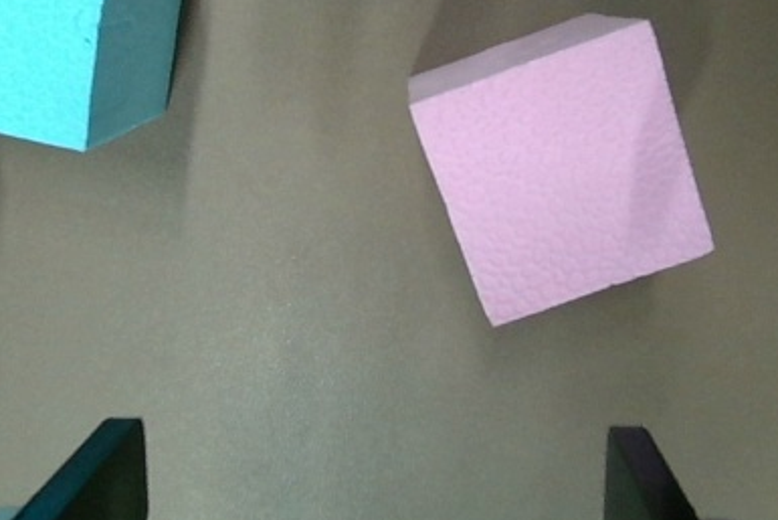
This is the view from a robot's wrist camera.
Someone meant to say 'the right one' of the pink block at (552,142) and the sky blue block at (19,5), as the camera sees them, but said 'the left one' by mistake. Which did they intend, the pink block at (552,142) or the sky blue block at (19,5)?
The pink block
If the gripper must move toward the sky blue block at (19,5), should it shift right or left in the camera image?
Left
